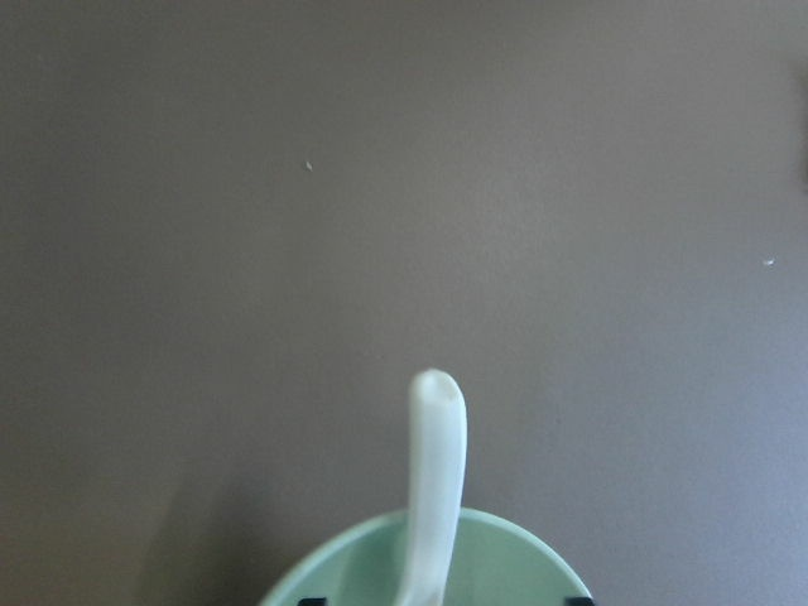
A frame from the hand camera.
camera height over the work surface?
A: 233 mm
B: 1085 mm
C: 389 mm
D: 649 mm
A: 233 mm
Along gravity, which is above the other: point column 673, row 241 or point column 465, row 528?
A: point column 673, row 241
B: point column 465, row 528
B: point column 465, row 528
